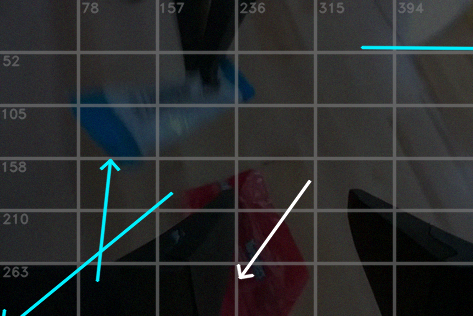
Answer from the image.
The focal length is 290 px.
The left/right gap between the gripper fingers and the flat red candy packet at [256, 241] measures 0.022 metres left.
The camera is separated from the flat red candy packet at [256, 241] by 0.195 metres.
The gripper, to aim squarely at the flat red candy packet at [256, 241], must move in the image down.
